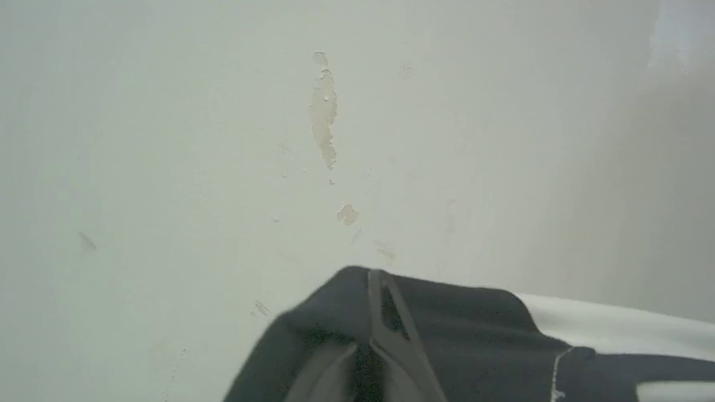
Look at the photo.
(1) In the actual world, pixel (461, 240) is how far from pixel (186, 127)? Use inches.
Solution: It comes to 9.1 inches.
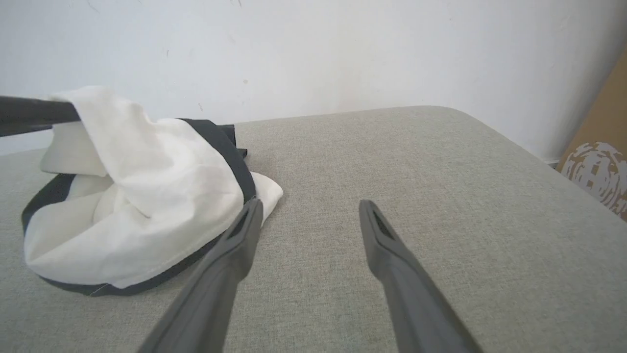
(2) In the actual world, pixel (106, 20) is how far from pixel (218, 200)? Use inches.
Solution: It comes to 22.3 inches.
